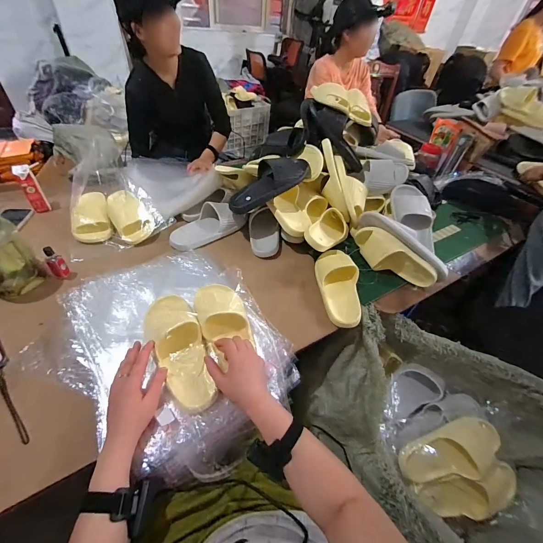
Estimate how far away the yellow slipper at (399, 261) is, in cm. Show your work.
Opposite edges: (355, 231), (427, 287)
True span parallel to the image plane ~ 26.3 cm
Apparent span = sqrt((427 - 355)**2 + (287 - 231)**2) = 91 px
Focal length ~ 270 px
Depth = focal length * true span / apparent span = 270 * 26.3 / 91 = 78.0 cm
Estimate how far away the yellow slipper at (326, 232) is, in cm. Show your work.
Opposite edges: (311, 247), (342, 216)
True span parallel to the image plane ~ 14.1 cm
Apparent span = sqrt((342 - 311)**2 + (247 - 216)**2) = 44 px
Depth = focal length * true span / apparent span = 270 * 14.1 / 44 = 86.5 cm
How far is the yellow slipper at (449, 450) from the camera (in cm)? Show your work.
Opposite edges: (399, 452), (499, 447)
True span parallel to the image plane ~ 24.5 cm
Apparent span = sqrt((499 - 399)**2 + (452 - 447)**2) = 100 px
Depth = focal length * true span / apparent span = 270 * 24.5 / 100 = 66.2 cm
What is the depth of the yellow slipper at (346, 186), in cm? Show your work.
Opposite edges: (325, 139), (354, 227)
True span parallel to the image plane ~ 30.7 cm
Apparent span = sqrt((354 - 325)**2 + (227 - 139)**2) = 93 px
Depth = focal length * true span / apparent span = 270 * 30.7 / 93 = 89.1 cm
